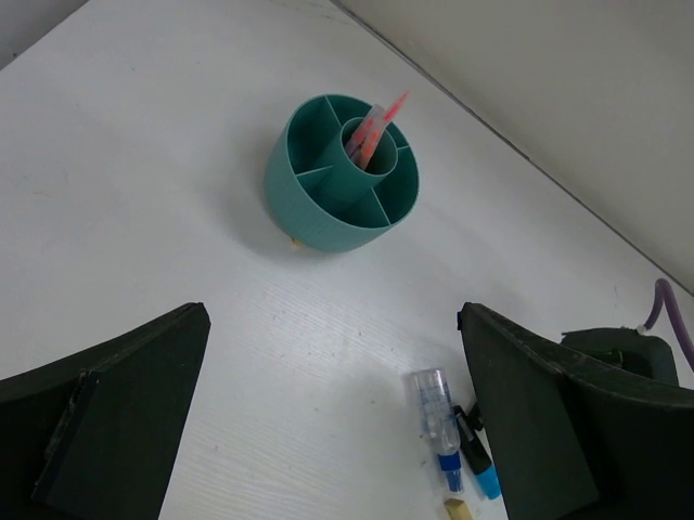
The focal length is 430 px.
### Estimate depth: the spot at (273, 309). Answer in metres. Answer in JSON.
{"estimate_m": 0.430}

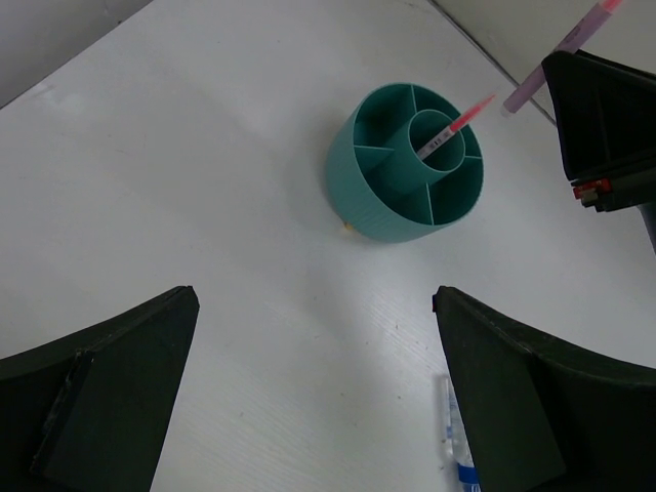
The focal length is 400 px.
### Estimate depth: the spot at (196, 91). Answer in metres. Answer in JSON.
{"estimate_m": 0.411}

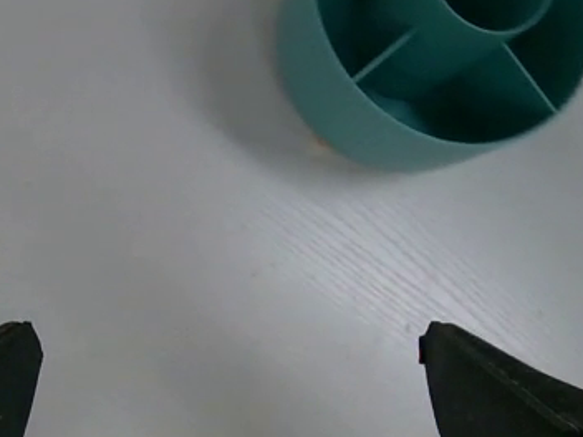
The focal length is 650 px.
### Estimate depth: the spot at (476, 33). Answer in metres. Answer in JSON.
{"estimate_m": 0.287}

